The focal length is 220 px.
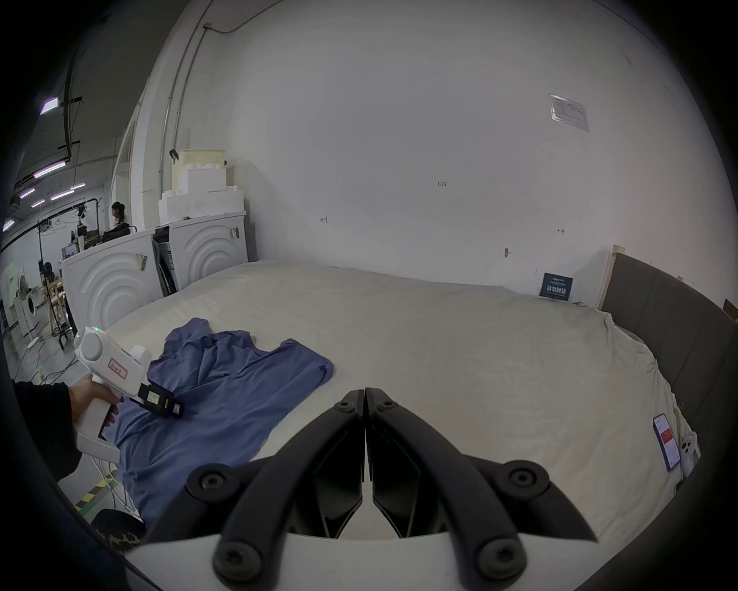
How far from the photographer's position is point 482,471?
48 millimetres

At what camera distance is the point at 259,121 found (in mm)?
1100

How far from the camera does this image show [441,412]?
33.0cm

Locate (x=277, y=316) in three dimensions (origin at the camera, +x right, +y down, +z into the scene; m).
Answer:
(-0.280, 0.061, 0.623)

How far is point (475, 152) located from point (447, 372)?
94.5cm

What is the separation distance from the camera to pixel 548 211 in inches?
28.84

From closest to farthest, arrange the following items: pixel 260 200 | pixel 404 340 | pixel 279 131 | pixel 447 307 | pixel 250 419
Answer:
1. pixel 250 419
2. pixel 404 340
3. pixel 447 307
4. pixel 279 131
5. pixel 260 200

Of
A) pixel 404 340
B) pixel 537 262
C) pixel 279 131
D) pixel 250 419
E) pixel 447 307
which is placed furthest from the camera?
pixel 279 131

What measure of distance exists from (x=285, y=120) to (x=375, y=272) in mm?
1163

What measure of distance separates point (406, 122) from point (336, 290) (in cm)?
87.6

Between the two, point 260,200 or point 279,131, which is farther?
point 260,200

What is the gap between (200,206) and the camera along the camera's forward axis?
38.16 inches

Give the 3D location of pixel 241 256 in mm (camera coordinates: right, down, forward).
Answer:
(-872, -271, 1311)

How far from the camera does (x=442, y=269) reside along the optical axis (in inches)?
40.71

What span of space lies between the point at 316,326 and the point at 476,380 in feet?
1.38

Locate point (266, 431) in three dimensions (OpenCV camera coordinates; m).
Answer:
(-0.165, 0.216, 0.281)

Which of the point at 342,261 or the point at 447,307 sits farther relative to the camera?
the point at 342,261

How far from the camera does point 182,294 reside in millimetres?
760

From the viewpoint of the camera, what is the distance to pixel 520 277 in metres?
0.89

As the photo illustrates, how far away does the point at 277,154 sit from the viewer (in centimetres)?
115.0

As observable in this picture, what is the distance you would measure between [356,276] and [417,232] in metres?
0.37

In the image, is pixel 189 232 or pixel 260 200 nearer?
pixel 189 232

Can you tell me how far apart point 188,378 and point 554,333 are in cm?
99.1
